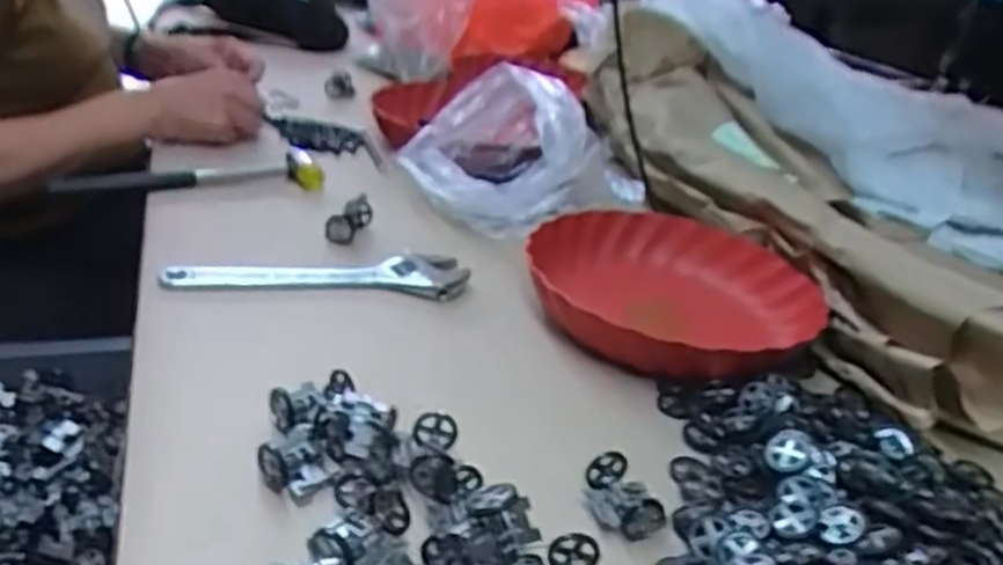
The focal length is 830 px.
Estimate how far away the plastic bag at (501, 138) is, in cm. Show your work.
Opposite edges: (506, 62), (625, 208)
Actual size ≈ 19.6 cm
Size in pixels = √((625 - 506)² + (208 - 62)²) = 188 px
Depth = focal length · actual size / size in pixels = 830 · 19.6 / 188 = 86.5 cm
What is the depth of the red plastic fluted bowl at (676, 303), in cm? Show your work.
Opposite edges: (525, 246), (811, 342)
Actual size ≈ 25.7 cm
Size in pixels = √((811 - 525)² + (342 - 246)²) = 302 px
Depth = focal length · actual size / size in pixels = 830 · 25.7 / 302 = 70.6 cm
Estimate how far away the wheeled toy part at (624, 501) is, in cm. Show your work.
Opposite edges: (590, 462), (647, 537)
Actual size ≈ 5.6 cm
Size in pixels = √((647 - 590)² + (537 - 462)²) = 94 px
Depth = focal length · actual size / size in pixels = 830 · 5.6 / 94 = 49.4 cm
